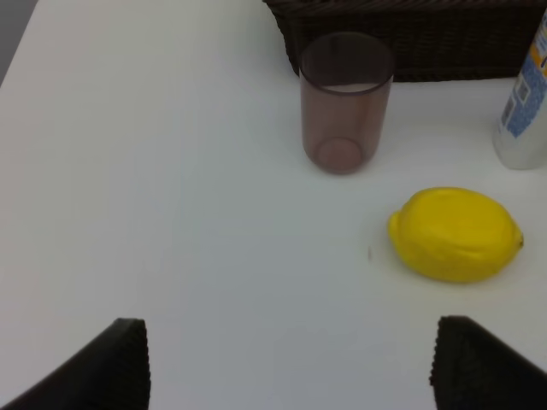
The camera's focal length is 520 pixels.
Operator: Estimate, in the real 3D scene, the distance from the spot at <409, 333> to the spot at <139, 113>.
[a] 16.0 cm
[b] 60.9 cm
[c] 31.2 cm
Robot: c
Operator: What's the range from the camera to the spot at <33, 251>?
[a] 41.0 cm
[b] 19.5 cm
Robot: a
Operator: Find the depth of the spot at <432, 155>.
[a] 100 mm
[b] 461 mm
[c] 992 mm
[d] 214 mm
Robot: b
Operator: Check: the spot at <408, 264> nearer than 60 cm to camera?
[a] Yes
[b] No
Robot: a
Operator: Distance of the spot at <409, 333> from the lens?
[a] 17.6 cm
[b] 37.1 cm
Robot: b
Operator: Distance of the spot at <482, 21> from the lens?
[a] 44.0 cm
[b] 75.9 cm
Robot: a
